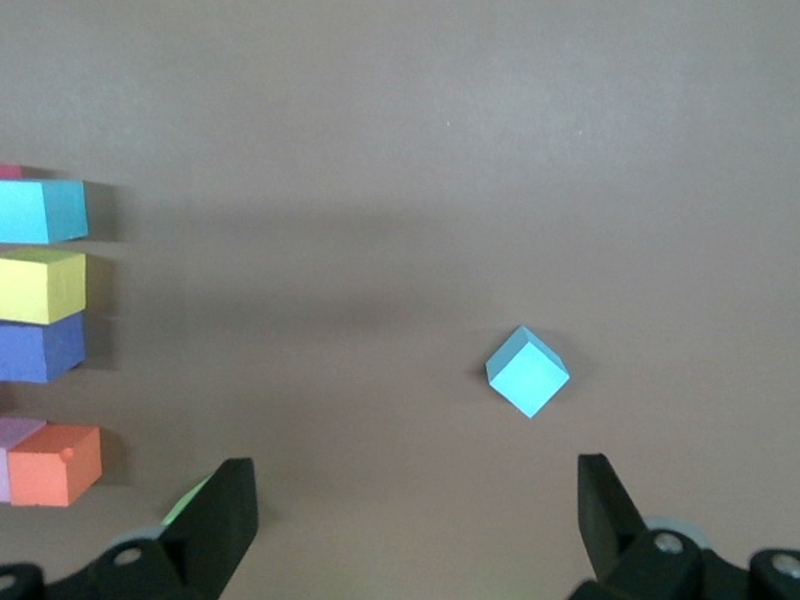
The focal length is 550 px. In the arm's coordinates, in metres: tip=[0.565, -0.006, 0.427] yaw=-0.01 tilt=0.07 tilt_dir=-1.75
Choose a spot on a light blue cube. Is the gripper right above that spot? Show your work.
Light blue cube: at (528, 373)
Where the gripper would land: (445, 244)
Offset right in the picture ≈ 0.084 m
Offset up in the picture ≈ -0.125 m
Picture right, in the arm's axes = (cos(yaw), sin(yaw)) = (cos(-0.01), sin(-0.01)) = (1.000, -0.010)
Picture up, in the arm's axes = (-sin(yaw), cos(yaw)) = (0.010, 1.000)
Move = offset right × picture right + offset up × picture up = 0.084 × (1.000, -0.010) + (-0.125) × (0.010, 1.000) = (0.083, -0.126) m
Target = tip + move = (0.565, -0.006) + (0.083, -0.126) = (0.648, -0.132) m
Distance to move = √(0.083² + (-0.126)²) = 0.151 m
Lined up (within 0.02 m)? 0.151 ≥ 0.02, so no
